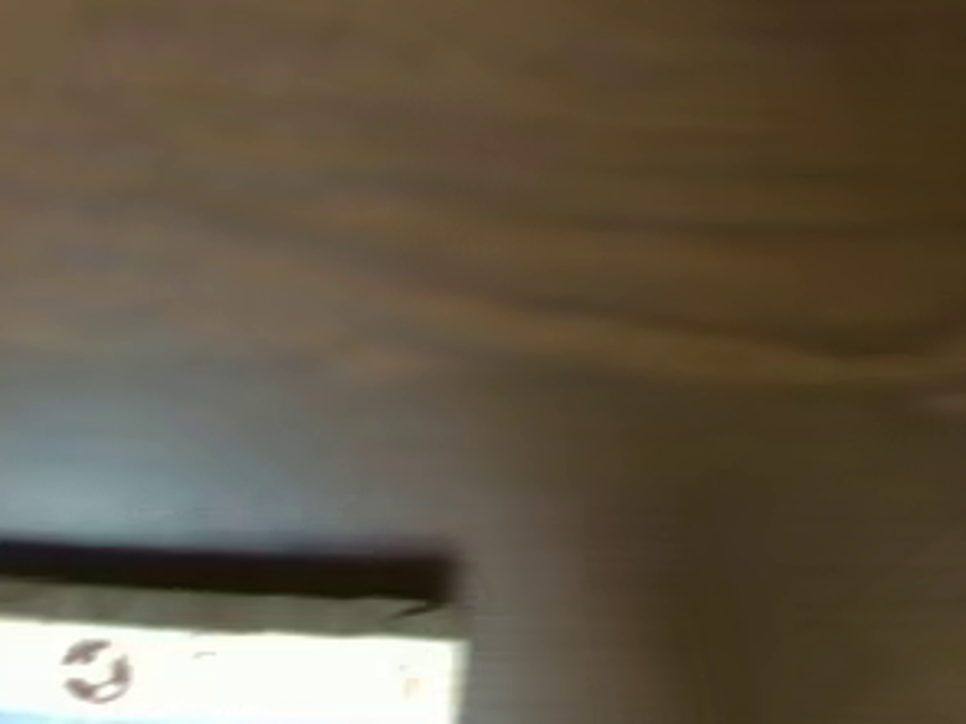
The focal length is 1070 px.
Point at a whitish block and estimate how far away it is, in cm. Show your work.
Position in the image: (99, 653)
Opposite edges: (196, 720), (202, 593)
Apparent size = sqrt((202 - 196)^2 + (720 - 593)^2) = 127 px
Actual size: about 3.9 cm
Distance = focal length * actual size / apparent size = 1070 * 3.9 / 127 = 32.9 cm
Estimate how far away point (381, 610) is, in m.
0.335
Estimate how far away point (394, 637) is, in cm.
31.7
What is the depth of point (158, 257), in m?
0.317
